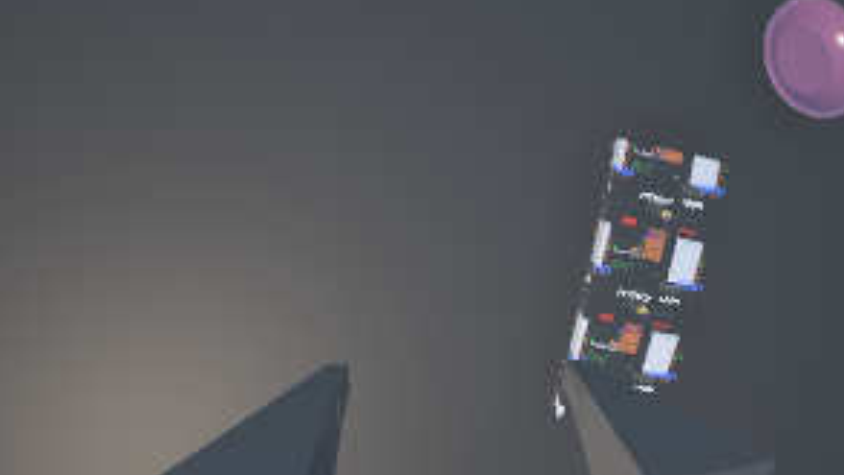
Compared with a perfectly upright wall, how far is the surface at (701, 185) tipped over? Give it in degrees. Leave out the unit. 90
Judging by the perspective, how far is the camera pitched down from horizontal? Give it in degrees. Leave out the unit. 76
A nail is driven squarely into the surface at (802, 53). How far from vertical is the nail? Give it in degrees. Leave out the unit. 0
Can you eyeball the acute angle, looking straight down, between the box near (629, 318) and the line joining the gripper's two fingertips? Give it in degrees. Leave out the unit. 80
